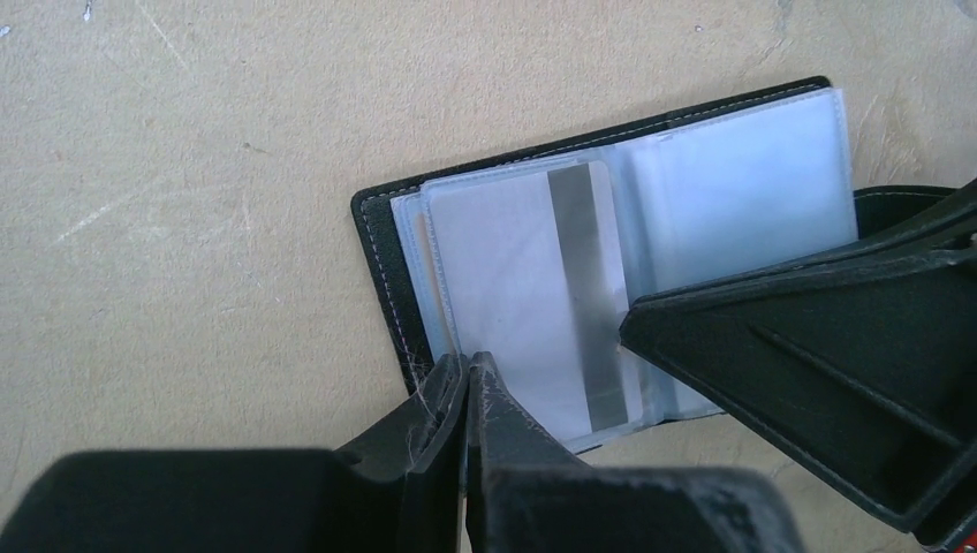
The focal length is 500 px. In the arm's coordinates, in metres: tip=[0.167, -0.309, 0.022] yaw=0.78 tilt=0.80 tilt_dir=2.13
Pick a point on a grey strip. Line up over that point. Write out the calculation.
Grey strip: pixel (572, 187)
Going straight down, the gripper lands at: (462, 355)
Offset right in the image ≈ 0.029 m
Offset up in the image ≈ 0.052 m
Image right, in the arm's axes = (cos(yaw), sin(yaw)) = (cos(0.78), sin(0.78)) = (0.711, 0.703)
Image up, in the arm's axes = (-sin(yaw), cos(yaw)) = (-0.703, 0.711)
Move = offset right × image right + offset up × image up = 0.029 × (0.711, 0.703) + 0.052 × (-0.703, 0.711) = (-0.016, 0.057) m
New position = tip + move = (0.167, -0.309) + (-0.016, 0.057) = (0.151, -0.252) m
Length of the move = √((-0.016)² + 0.057²) = 0.059 m
Lined up before the move (within 0.02 m)? 0.059 ≥ 0.02, so no
